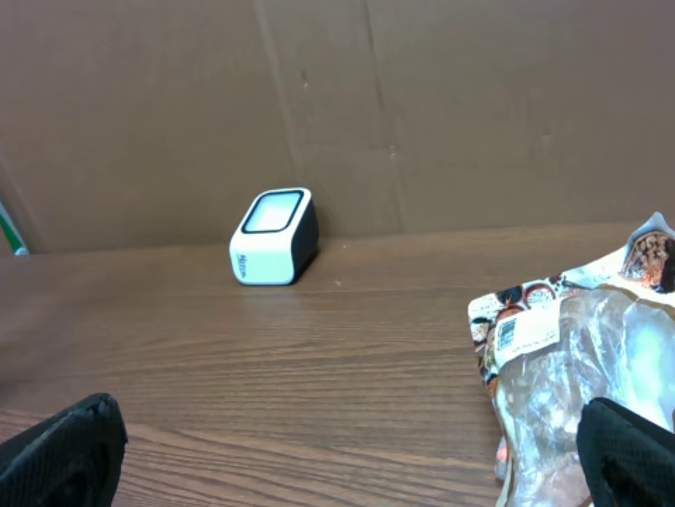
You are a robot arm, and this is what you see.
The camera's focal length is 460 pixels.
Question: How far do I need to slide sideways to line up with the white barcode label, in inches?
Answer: Right: 3.8 inches.

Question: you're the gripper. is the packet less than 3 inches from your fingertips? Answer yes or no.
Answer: No.

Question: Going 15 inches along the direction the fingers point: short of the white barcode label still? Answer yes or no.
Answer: No.

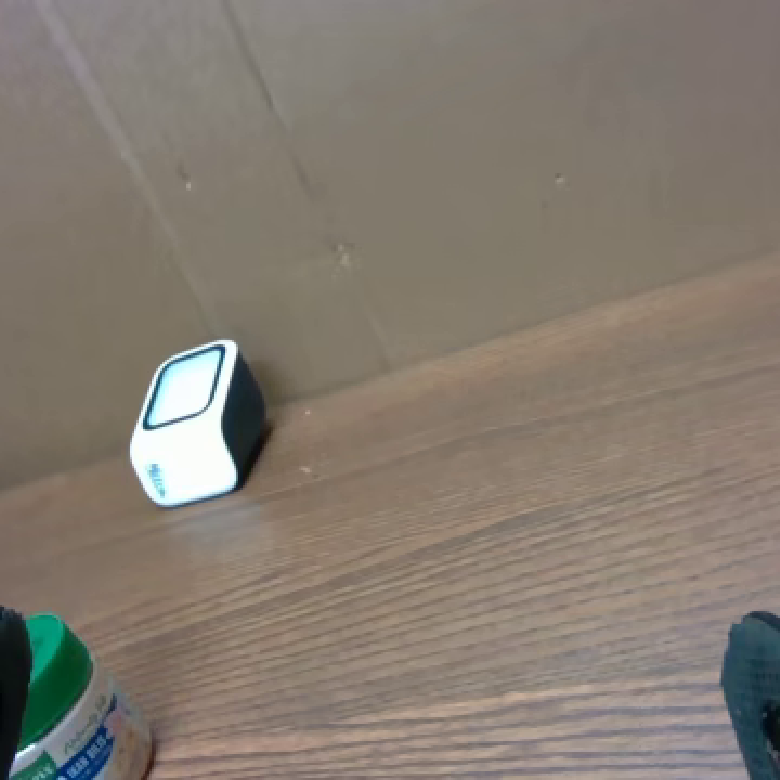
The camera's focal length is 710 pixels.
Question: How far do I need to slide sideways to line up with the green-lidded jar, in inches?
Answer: Left: 5.5 inches.

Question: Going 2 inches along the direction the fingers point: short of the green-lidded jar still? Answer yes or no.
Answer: Yes.

